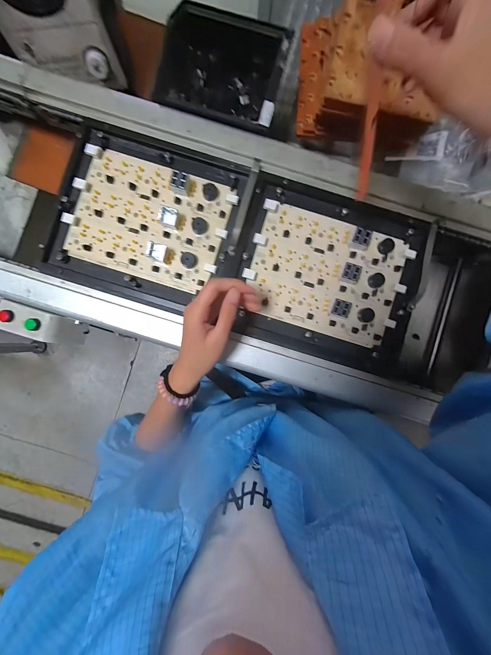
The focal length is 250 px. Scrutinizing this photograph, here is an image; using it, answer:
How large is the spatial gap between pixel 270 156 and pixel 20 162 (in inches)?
18.67

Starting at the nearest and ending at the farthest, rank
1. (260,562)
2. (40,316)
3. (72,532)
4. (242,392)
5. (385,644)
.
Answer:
(385,644), (260,562), (72,532), (40,316), (242,392)

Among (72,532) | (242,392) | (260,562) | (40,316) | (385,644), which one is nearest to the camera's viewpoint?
(385,644)

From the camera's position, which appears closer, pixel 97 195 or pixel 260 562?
pixel 260 562

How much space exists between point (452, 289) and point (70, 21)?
72.6cm

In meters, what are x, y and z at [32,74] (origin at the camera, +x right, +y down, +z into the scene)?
(-0.307, -0.364, 0.364)

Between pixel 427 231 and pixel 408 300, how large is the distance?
0.337 feet

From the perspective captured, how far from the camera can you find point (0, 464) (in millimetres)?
1081

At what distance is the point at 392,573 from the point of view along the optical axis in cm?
14.8

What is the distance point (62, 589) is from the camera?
216 mm

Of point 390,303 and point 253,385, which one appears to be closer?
point 390,303

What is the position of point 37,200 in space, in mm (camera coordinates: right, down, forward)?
(-398, -243, 484)

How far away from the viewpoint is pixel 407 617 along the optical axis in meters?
0.132

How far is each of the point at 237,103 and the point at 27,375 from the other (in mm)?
1252

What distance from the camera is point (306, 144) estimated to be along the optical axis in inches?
18.85

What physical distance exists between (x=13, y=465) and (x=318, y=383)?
1.422m

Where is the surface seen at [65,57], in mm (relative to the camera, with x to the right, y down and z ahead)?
(-277, -416, 390)

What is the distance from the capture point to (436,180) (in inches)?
17.01

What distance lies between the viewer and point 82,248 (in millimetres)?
370

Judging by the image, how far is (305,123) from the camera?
0.434 meters

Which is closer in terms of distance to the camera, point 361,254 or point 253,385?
point 361,254

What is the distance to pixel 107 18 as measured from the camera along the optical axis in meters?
0.386

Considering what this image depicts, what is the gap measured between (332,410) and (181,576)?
10.08 inches
